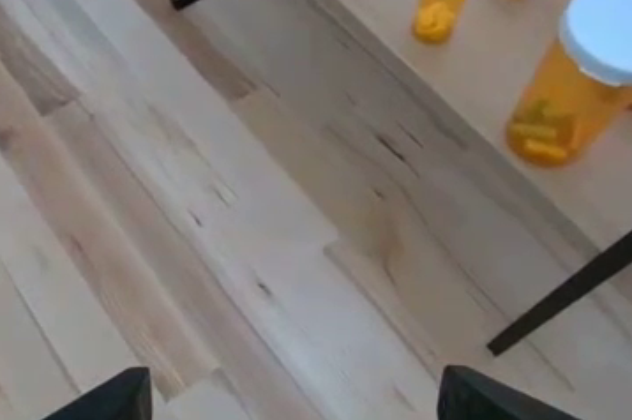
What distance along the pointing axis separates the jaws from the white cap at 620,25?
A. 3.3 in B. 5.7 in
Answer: B.
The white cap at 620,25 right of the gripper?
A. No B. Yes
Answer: B.
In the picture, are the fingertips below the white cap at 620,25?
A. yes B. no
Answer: A.
